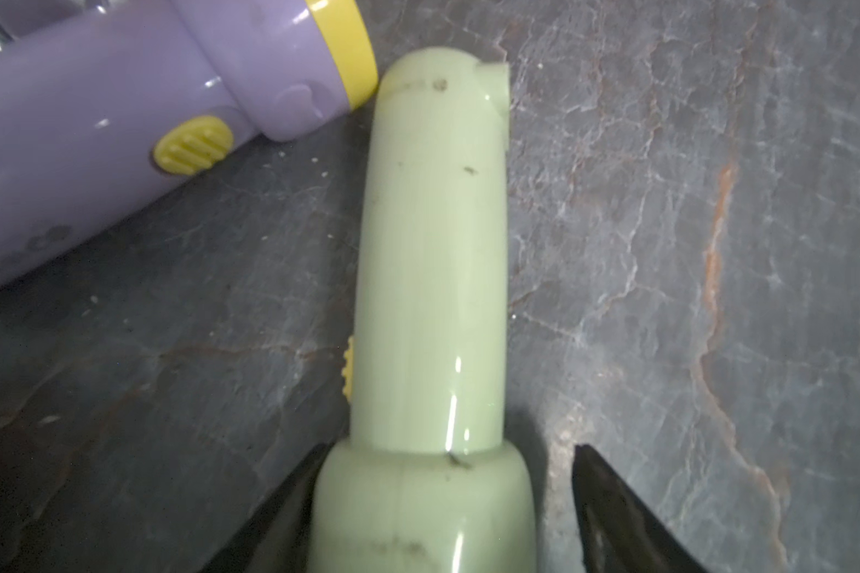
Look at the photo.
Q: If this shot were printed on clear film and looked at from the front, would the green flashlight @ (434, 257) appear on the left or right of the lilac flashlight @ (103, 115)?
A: Right.
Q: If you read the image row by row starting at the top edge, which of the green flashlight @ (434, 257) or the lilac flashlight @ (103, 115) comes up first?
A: The lilac flashlight.
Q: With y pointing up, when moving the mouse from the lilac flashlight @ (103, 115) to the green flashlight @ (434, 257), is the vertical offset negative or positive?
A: Negative.
